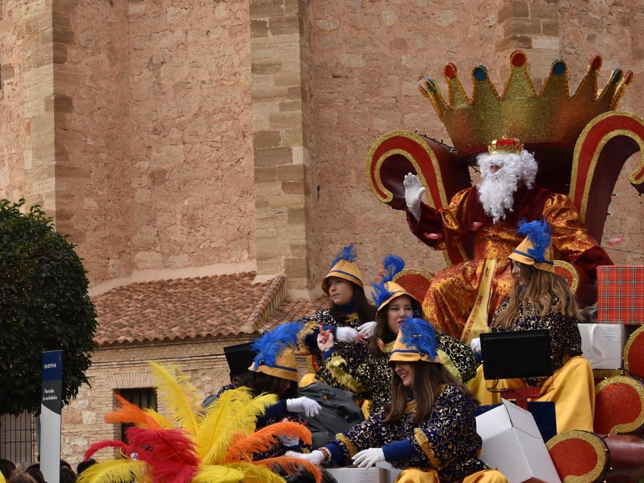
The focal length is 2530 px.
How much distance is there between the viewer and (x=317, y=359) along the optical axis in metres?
17.9

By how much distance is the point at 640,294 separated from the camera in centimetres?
1773

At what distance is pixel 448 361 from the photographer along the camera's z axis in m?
16.4

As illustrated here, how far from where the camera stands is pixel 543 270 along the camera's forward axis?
54.5 feet

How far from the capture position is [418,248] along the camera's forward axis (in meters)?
43.5

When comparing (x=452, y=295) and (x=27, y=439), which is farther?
(x=27, y=439)

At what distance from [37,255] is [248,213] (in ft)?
39.6

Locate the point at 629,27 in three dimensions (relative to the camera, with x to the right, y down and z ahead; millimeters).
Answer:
(5639, -3925, 46367)

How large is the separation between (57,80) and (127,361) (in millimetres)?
6196

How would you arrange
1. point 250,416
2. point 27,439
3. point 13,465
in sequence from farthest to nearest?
1. point 27,439
2. point 13,465
3. point 250,416

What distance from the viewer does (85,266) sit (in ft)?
144

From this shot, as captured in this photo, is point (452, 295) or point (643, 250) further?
point (643, 250)

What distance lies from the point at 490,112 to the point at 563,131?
639 mm

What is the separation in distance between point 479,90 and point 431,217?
3.64 feet

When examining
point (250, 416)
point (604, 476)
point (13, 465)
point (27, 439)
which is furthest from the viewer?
point (27, 439)

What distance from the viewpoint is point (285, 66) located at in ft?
139

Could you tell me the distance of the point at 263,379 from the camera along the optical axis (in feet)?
49.3

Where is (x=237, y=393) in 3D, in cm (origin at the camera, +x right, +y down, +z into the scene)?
(-41, 73, 1218)

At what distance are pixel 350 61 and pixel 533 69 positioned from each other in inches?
130

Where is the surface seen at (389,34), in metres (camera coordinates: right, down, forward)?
(1.18, -3.60, 44.00)

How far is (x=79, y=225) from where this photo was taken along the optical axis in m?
44.5

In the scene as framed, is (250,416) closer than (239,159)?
Yes

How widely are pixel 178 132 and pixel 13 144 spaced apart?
11.1ft
